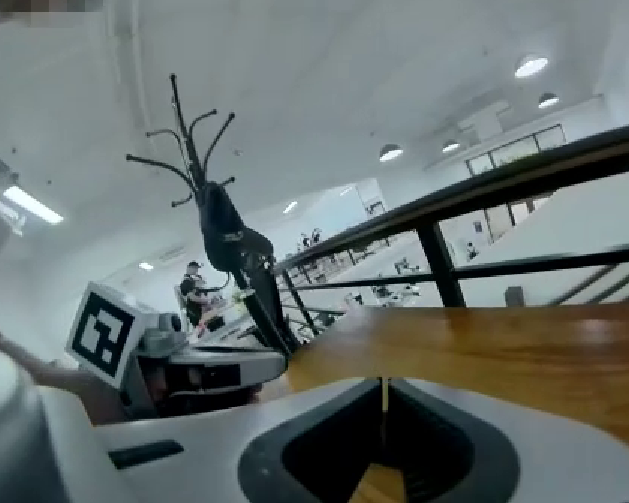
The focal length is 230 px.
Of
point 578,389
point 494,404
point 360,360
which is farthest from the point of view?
point 360,360

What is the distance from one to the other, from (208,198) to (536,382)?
33.65 inches

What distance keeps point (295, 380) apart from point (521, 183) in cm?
68.9

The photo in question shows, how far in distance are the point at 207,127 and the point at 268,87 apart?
47.24 inches

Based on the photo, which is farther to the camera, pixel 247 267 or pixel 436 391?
pixel 247 267

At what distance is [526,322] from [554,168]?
11.31 inches

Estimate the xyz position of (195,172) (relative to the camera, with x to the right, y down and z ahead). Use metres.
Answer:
(-0.401, -0.258, 0.741)

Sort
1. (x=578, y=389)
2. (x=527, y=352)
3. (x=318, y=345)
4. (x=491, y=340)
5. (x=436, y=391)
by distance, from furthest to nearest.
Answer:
(x=318, y=345), (x=491, y=340), (x=527, y=352), (x=578, y=389), (x=436, y=391)

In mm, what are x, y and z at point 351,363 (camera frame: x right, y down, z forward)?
(77, 265, 497)

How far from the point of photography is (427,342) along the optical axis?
409 mm

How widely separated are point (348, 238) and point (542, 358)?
2.437 ft

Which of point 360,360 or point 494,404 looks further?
point 360,360

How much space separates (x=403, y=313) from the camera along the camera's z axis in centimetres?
60.4

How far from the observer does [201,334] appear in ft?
6.63

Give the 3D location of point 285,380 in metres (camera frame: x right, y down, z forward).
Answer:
(-0.094, 0.347, 0.574)

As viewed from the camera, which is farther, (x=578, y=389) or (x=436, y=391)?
(x=578, y=389)

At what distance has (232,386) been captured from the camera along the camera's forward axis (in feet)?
0.59

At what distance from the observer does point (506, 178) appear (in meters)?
0.32

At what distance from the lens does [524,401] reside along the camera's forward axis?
0.16 meters

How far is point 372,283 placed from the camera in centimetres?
91.4

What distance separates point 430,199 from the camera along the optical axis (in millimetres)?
505

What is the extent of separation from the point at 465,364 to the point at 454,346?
6.2 cm

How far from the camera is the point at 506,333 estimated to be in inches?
11.25
